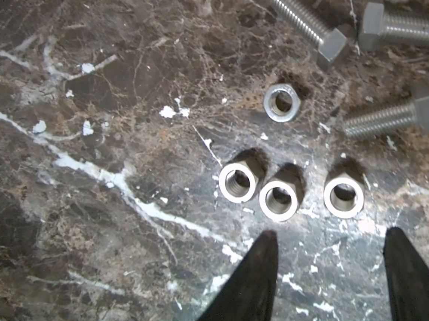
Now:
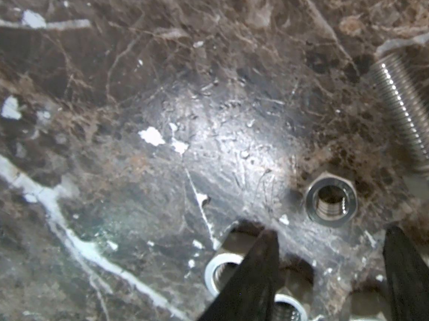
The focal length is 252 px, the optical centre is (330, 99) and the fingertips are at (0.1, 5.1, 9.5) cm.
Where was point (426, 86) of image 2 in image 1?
[318, 5]
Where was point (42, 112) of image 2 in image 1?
[104, 123]
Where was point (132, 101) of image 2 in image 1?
[150, 93]
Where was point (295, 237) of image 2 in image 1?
[275, 146]
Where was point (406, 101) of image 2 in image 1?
[295, 12]
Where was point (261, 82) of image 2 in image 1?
[219, 48]
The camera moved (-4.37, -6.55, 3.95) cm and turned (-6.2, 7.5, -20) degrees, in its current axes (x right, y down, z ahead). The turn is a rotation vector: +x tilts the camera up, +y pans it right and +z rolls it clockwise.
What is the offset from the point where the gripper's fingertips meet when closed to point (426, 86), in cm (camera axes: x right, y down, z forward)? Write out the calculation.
Same point in image 1: (318, 5)
Lens distortion: small
Without the rotation = (318, 5) rotated by (6.2, -7.5, 20) degrees = (324, -32)
Disparity in y = -32 − 86 = -118 px
Pixels from centre = -32 − 99 = -131 px
Depth = (focal length × move down − pixels from centre × move ahead) ÷ disparity = (252 × (-6.55) − (-131) × 3.95) ÷ (-118) = (-1650.6 − (-517.45)) ÷ (-118) = -1133.15 ÷ (-118) = 9.6 cm
Right of the camera = (x − centre x) × depth ÷ focal length = (426 − 330) × 9.6 ÷ 252 = 3.7 cm
Down from the camera = (y − centre y) × depth ÷ focal length = (86 − 99) × 9.6 ÷ 252 = -0.5 cm
From the fingertips = (right, down, depth) − fingertips = (3.7, -0.5, 9.6) − (0.1, 5.1, 9.5) = (3.6, -5.6, 0.1) cm
Between the fingers? no
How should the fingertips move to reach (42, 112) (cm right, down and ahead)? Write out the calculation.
Same point in image 1: (104, 123)
Lens distortion: small
Without the rotation = (104, 123) rotated by (6.2, -7.5, 20) degrees = (44, 0)
Disparity in y = 0 − 112 = -112 px
Pixels from centre = 0 − 99 = -99 px
Depth = (focal length × move down − pixels from centre × move ahead) ÷ disparity = (252 × (-6.55) − (-99) × 3.95) ÷ (-112) = (-1650.6 − (-391.05)) ÷ (-112) = -1259.55 ÷ (-112) = 11.2 cm
Right of the camera = (x − centre x) × depth ÷ focal length = (42 − 330) × 11.2 ÷ 252 = -12.8 cm
Down from the camera = (y − centre y) × depth ÷ focal length = (112 − 99) × 11.2 ÷ 252 = 0.6 cm
From the fingertips = (right, down, depth) − fingertips = (-12.8, 0.6, 11.2) − (0.1, 5.1, 9.5) = (-12.9, -4.5, 1.7) cm
Between the fingers? no
